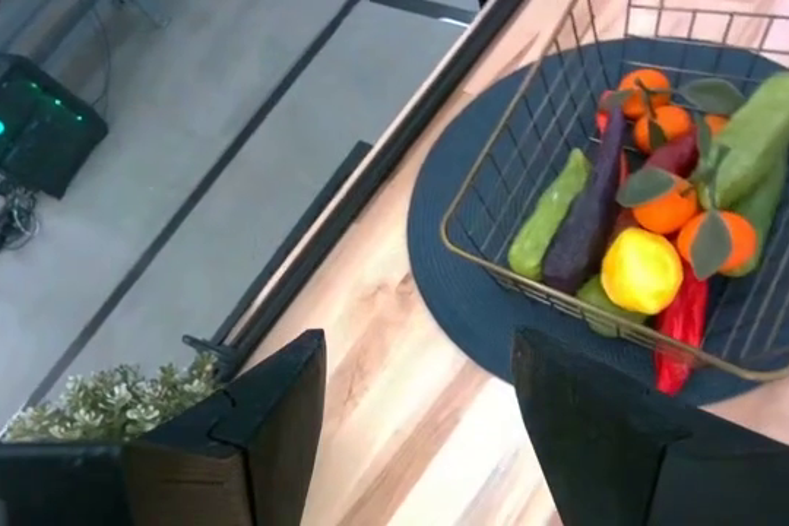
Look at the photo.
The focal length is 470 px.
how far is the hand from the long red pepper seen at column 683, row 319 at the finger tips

Approximately 0.320 meters.

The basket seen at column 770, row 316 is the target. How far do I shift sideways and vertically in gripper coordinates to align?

0.290 meters to the right, 0.100 meters down.

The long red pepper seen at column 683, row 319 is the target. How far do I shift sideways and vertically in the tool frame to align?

0.216 meters to the right, 0.098 meters down.

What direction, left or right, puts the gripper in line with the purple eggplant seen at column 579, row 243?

Right.

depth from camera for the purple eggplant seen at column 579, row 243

Approximately 0.377 meters.

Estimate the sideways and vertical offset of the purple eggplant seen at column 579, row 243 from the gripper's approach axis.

0.153 meters to the right, 0.055 meters down.

